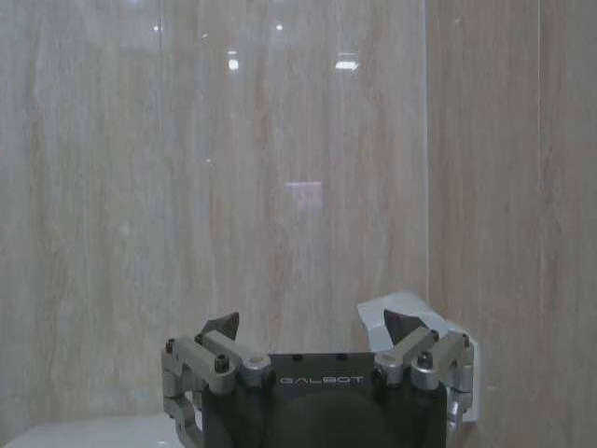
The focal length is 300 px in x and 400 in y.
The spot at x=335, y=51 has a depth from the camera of 541 millimetres.
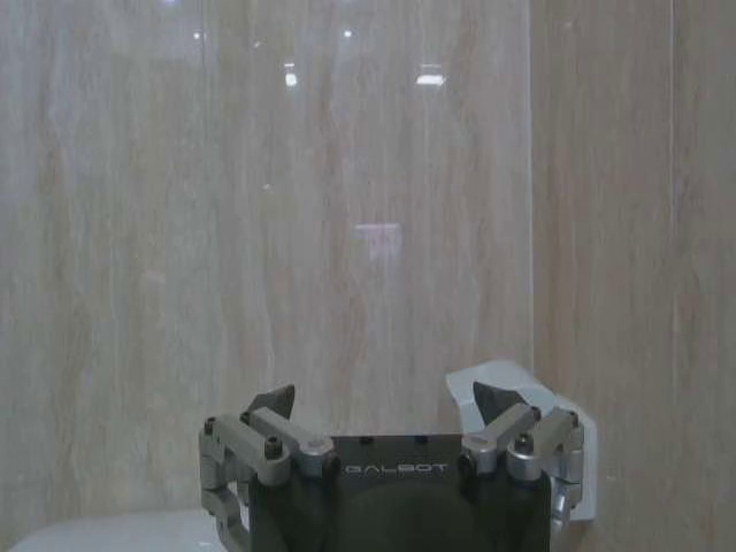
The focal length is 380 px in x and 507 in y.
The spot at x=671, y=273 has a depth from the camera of 325 millimetres.
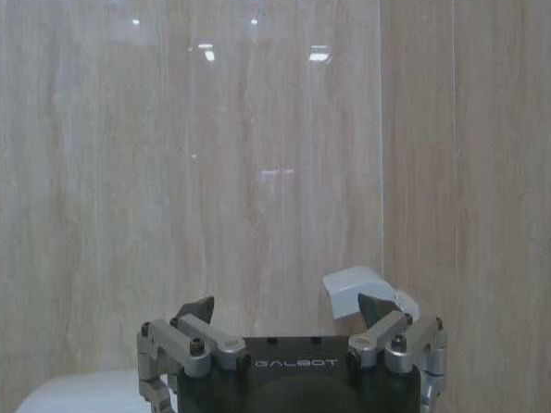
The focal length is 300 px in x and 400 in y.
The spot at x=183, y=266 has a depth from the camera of 628 millimetres.
